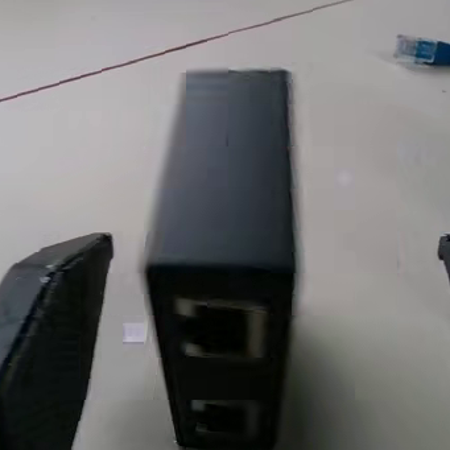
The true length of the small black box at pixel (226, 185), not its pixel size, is three inches.
